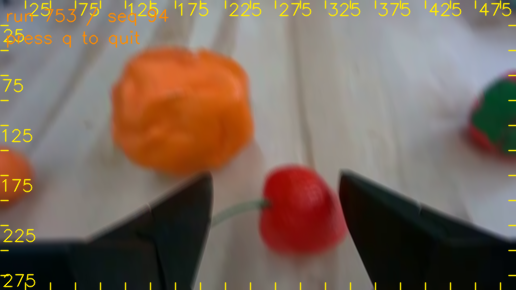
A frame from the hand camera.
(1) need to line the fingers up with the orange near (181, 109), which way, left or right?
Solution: Left.
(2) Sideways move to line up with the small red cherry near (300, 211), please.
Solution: 0.8 cm right.
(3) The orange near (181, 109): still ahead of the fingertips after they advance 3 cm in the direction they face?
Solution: No.
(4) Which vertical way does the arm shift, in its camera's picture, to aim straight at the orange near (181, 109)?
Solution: Up.
